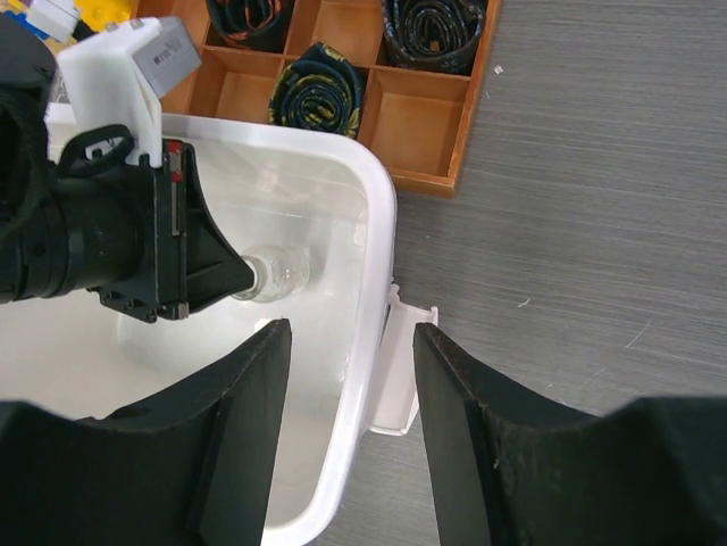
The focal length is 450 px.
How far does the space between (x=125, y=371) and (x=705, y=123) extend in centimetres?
58.8

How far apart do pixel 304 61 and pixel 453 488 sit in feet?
1.236

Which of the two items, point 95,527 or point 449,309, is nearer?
point 95,527

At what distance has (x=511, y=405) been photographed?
0.077 m

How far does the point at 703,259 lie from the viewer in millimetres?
355

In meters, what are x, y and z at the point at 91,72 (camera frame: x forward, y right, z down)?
(0.206, -0.124, -0.096)

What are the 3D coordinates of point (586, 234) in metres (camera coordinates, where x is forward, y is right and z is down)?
(0.376, 0.194, -0.037)

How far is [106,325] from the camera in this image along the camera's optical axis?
465 mm

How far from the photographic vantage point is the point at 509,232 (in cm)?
39.1

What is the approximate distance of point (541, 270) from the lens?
1.258ft

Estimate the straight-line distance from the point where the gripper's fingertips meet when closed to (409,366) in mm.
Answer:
133

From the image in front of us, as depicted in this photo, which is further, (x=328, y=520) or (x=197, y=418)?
(x=328, y=520)

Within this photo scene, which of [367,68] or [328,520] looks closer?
[328,520]

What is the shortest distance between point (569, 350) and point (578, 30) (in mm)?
279

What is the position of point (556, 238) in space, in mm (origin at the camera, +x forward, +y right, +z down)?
(382, 171, -34)

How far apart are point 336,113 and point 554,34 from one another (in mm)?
205

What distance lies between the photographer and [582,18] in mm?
386

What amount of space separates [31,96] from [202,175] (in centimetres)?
22.8

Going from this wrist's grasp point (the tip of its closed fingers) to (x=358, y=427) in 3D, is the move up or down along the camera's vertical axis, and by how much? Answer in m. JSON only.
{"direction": "down", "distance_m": 0.060}

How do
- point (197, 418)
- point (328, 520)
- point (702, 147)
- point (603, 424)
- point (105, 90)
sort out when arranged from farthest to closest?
point (702, 147), point (328, 520), point (105, 90), point (197, 418), point (603, 424)

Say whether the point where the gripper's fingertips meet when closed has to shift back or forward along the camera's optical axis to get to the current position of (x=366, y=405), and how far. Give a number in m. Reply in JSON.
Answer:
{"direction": "forward", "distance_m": 0.087}

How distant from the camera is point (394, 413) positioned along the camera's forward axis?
0.875ft

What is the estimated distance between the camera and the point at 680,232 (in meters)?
0.360

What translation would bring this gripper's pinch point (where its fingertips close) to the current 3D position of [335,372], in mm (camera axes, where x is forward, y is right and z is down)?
(267, -18, 70)

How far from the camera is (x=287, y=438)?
0.378 metres

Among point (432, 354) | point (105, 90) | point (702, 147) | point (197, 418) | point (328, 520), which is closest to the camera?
point (197, 418)

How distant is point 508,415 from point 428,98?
1.275 feet
